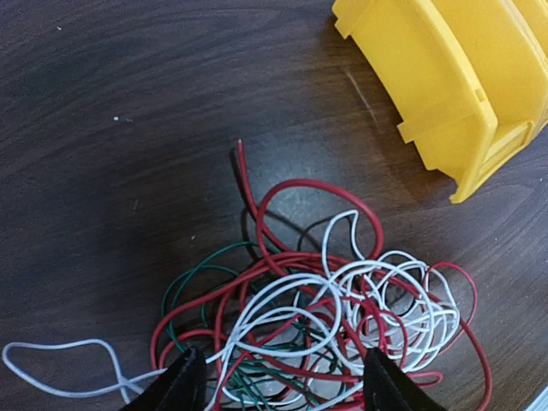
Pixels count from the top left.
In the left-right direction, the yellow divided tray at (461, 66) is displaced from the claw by 3.5 in to the right.
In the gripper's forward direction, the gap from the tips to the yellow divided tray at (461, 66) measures 2.7 in.
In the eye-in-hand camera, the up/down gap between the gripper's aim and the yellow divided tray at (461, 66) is 4.2 in up.
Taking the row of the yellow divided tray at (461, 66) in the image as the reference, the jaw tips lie below it.
